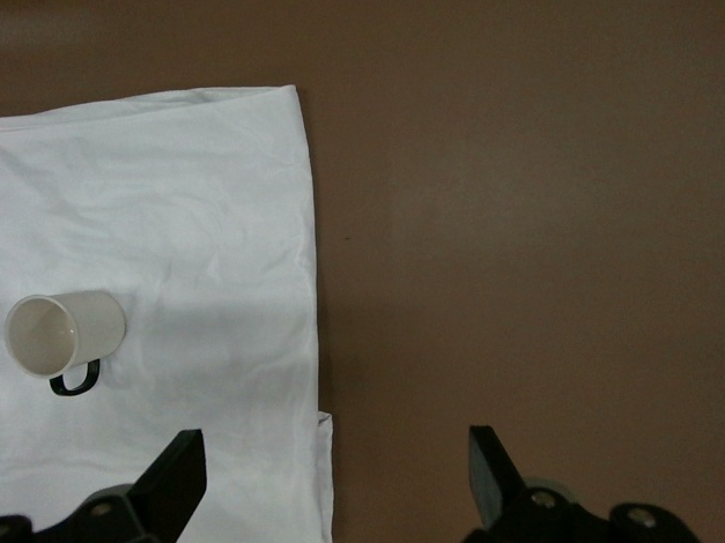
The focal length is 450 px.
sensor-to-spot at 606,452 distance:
547 millimetres
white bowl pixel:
no white bowl in view
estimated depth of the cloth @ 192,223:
567 millimetres
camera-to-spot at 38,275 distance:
583 millimetres
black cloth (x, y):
not found
